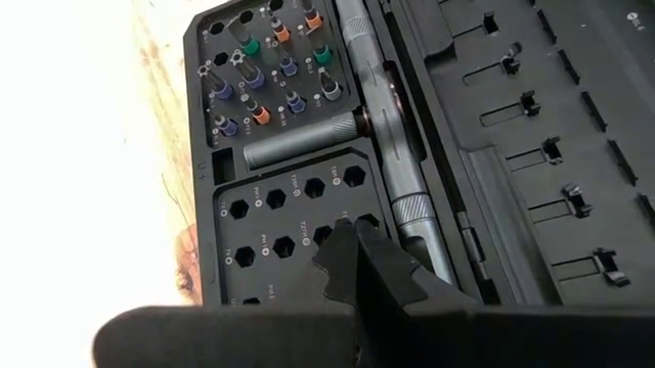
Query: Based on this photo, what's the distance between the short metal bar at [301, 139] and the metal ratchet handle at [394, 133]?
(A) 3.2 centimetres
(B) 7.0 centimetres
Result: A
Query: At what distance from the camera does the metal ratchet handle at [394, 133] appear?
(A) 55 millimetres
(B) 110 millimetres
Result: B
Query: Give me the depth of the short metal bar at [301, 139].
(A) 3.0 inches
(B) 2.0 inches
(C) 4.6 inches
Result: C
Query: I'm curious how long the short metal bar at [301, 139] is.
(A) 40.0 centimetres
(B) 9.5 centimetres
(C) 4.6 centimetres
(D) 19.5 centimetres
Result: C
